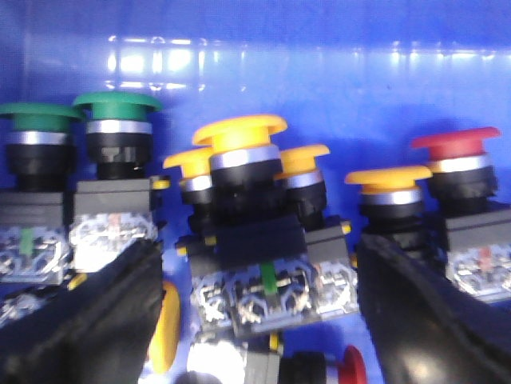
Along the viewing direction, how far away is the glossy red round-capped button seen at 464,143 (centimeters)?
Roughly 18 cm
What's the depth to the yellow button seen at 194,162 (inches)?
Roughly 7 in
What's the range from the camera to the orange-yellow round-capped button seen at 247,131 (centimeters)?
Roughly 15 cm
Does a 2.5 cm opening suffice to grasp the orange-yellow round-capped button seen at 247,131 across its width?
Yep
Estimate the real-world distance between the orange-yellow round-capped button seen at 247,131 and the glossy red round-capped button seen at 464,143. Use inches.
Roughly 4 in
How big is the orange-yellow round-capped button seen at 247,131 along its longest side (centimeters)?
Roughly 4 cm
